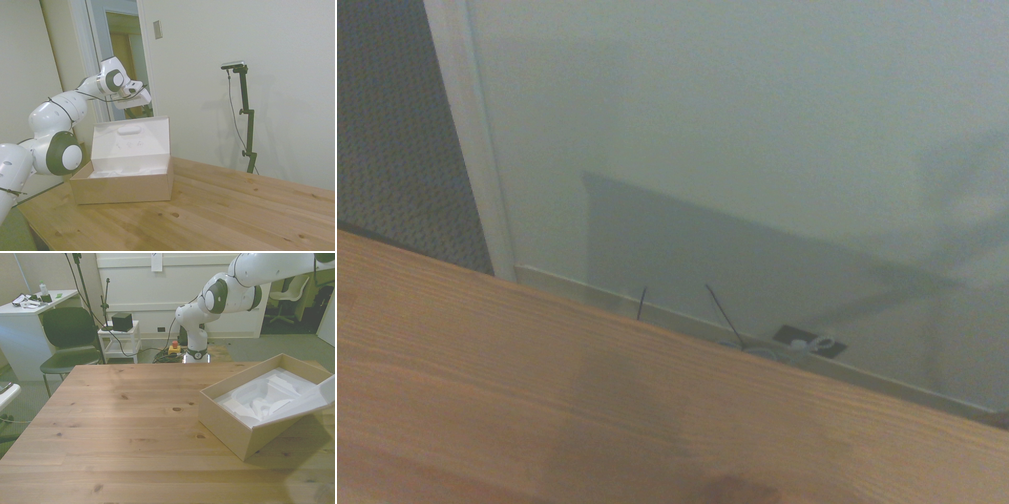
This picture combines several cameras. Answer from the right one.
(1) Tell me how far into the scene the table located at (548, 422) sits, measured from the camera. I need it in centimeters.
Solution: 41.1 cm
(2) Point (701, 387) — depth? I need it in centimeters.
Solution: 43.3 cm
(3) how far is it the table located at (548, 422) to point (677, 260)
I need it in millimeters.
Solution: 598 mm
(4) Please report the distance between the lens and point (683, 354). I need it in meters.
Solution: 0.442 m
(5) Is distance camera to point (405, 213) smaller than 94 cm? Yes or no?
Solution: No
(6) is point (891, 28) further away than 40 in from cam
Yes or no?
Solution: No
